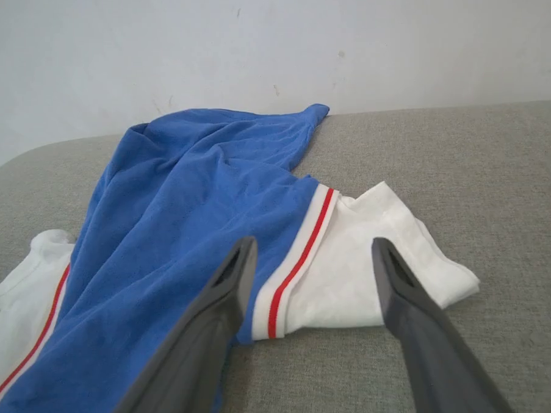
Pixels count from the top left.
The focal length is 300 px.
In camera coordinates, point 500,131 has a depth of 0.30 metres.
From the lens, point 92,283 is about 0.24 metres away.
The distance from the camera to point 221,193 is 0.30 metres.
